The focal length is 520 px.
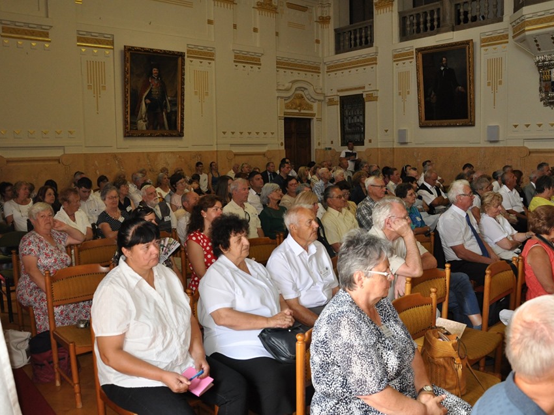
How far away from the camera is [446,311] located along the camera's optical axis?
12.5ft

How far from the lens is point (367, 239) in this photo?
2.58 meters

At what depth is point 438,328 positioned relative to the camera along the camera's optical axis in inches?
118

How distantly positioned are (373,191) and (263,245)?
186cm

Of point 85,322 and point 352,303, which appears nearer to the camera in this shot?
point 352,303

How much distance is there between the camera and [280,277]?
12.0 ft

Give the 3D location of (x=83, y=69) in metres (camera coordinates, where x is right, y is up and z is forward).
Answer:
(-4.27, 3.05, 11.39)

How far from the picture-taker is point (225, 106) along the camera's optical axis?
13.9m

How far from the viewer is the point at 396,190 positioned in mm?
6451

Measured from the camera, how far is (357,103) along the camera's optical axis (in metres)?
15.4

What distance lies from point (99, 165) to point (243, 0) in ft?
20.1

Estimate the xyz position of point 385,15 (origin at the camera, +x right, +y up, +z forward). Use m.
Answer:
(3.01, 5.34, 14.29)

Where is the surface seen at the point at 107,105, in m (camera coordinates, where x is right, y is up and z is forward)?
(-3.85, 2.34, 11.79)

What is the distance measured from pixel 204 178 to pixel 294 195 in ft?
16.8

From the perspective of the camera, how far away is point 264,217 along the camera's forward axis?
6.61 metres

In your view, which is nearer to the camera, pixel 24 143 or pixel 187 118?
pixel 24 143

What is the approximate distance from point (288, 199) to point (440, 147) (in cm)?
720

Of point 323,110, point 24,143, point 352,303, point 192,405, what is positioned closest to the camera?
point 352,303

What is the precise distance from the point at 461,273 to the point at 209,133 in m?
9.99

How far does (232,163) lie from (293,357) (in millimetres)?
11304

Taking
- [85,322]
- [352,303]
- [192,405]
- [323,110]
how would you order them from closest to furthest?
[352,303], [192,405], [85,322], [323,110]

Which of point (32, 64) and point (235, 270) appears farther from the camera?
point (32, 64)

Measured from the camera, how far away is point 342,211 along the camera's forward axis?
237 inches
